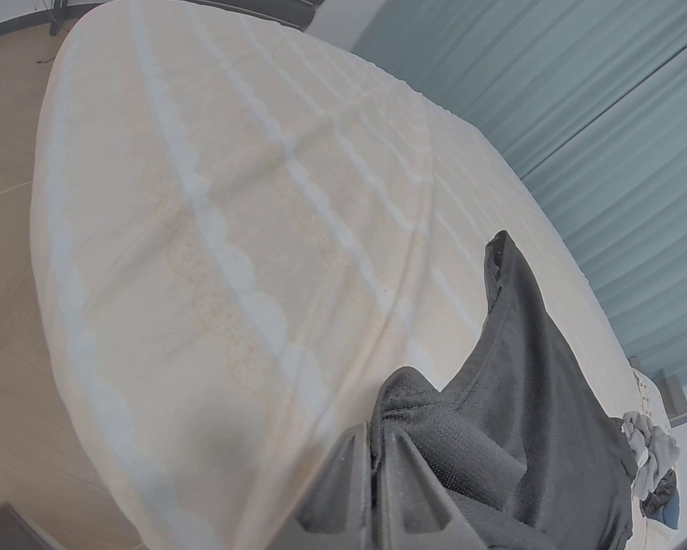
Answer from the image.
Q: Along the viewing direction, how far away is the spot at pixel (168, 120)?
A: 15cm
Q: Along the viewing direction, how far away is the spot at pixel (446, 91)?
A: 140cm
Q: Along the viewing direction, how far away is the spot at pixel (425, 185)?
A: 27cm
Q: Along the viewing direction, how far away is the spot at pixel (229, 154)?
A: 16cm
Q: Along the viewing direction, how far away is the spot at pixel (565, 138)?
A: 102cm
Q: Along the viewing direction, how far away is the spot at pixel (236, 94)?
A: 20cm
